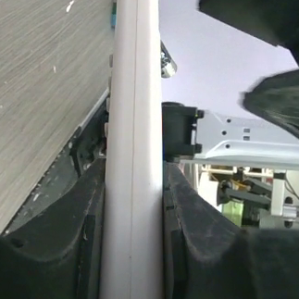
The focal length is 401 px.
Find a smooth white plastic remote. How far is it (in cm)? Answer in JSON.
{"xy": [135, 77], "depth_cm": 13.0}
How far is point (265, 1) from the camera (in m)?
0.196
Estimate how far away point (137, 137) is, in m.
0.118
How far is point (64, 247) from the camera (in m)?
0.070
